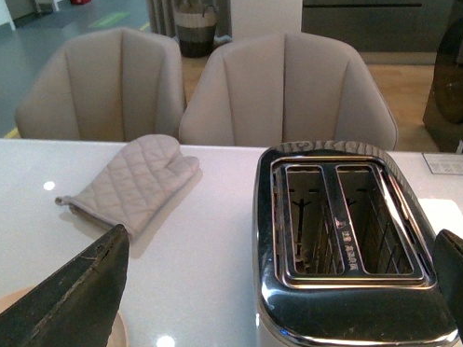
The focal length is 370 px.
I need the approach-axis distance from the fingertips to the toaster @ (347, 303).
3.8 in

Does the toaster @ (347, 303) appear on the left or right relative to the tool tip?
right

